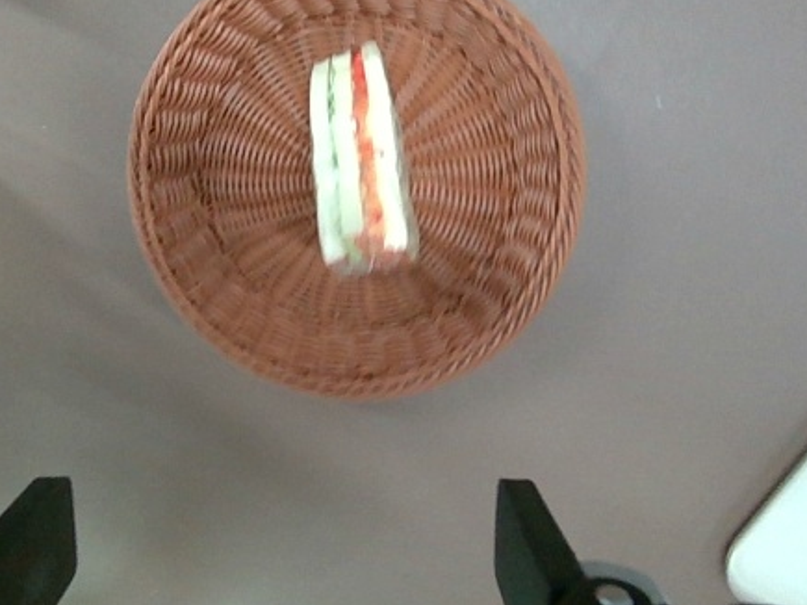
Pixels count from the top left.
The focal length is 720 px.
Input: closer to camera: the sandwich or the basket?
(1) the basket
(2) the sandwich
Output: 2
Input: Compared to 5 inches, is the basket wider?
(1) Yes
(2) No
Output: 1
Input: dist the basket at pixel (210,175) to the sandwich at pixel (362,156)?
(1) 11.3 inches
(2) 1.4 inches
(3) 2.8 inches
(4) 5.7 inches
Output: 4
